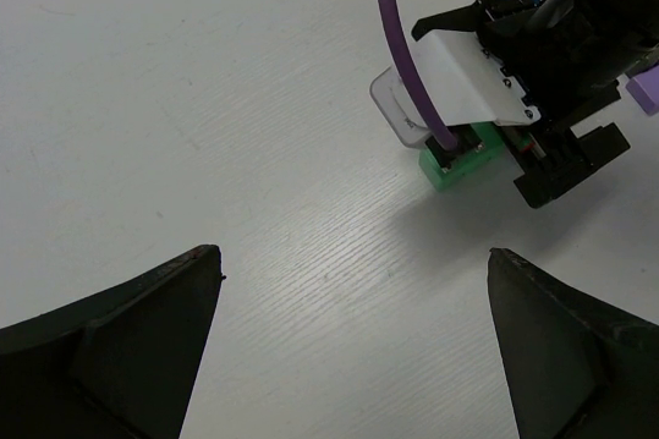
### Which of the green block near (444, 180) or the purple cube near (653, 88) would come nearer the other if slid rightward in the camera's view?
the green block

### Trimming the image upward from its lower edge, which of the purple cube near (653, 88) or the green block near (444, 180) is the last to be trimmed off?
the purple cube

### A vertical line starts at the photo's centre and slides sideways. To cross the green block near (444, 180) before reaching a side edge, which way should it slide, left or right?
right

